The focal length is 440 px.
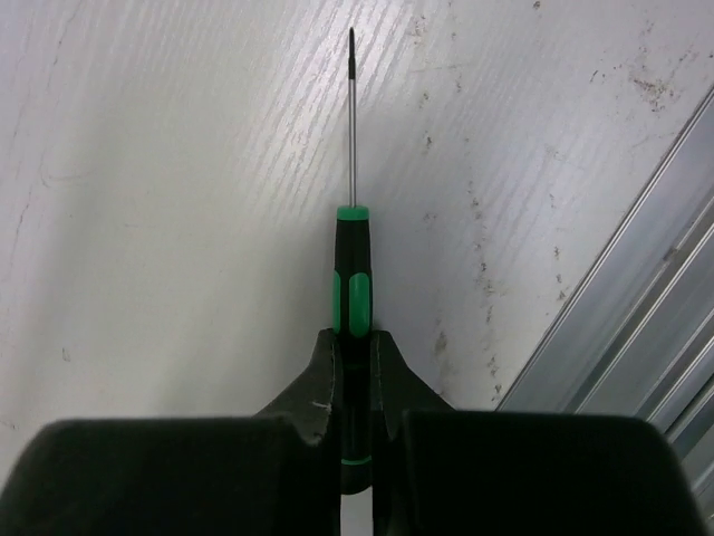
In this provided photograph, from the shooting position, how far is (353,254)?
0.129 metres

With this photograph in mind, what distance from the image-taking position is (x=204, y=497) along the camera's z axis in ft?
0.101

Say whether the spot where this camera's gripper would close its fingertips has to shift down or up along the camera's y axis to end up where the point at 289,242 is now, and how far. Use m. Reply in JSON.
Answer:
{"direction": "up", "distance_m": 0.032}

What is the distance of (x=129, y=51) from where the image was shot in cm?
12.3

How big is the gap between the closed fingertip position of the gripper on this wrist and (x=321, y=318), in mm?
14

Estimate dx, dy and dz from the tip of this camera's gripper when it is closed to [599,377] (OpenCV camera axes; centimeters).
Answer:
(8.4, 1.4, 0.3)

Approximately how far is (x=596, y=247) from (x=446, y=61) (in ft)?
0.241

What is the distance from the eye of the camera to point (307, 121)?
12.8 cm

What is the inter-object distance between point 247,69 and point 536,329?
12.1 centimetres

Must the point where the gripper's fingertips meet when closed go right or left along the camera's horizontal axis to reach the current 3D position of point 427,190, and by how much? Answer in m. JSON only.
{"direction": "right", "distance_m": 0.022}

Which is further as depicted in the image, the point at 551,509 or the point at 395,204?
the point at 395,204

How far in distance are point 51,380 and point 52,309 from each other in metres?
0.028

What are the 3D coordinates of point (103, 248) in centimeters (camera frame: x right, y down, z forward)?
(-8.4, -0.7, 14.0)

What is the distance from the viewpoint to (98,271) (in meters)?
0.143

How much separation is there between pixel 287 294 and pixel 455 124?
0.074 metres

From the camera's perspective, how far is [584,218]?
0.135m

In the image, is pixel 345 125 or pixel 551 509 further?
pixel 345 125

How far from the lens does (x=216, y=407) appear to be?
15.7cm

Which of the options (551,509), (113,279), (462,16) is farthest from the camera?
(113,279)

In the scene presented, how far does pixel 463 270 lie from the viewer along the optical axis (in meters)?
0.141

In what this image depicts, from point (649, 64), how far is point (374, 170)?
0.083 m

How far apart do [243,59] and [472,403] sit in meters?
0.133

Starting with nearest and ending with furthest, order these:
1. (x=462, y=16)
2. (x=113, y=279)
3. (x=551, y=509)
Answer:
(x=551, y=509) < (x=462, y=16) < (x=113, y=279)

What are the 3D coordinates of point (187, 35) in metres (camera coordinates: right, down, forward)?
(-0.049, -0.066, 0.122)

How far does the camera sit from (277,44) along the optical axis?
12.2 cm

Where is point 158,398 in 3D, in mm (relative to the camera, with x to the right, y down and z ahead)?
(-73, 45, 156)
